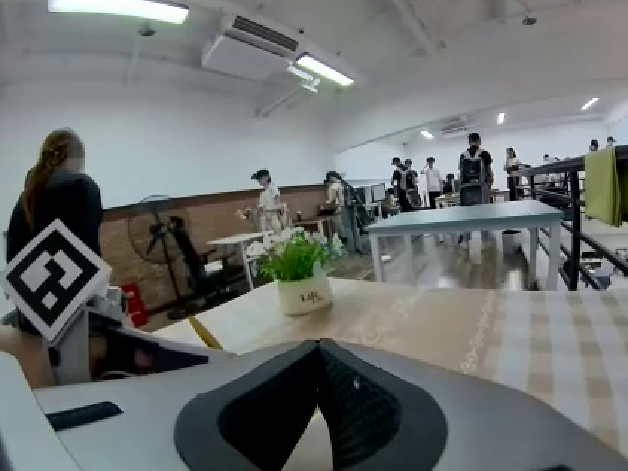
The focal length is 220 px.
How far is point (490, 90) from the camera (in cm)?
243.2
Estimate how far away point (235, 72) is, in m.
2.06
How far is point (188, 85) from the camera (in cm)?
238.9
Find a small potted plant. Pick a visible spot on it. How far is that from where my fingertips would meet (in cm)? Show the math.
Where the fingertips would meet: at (303, 338), depth ≈ 10.7 cm
Small potted plant: at (296, 258), depth ≈ 44.1 cm
Forward = object depth - fingertip depth = 44.1 - 10.7 = 33.4 cm
Right of the fingertips ≈ -3.4 cm
Down from the fingertips ≈ -0.3 cm
Straight-line distance = √(forward² + right² + down²) = √(33.4² + (-3.4)² + (-0.3)²) = 33.6 cm
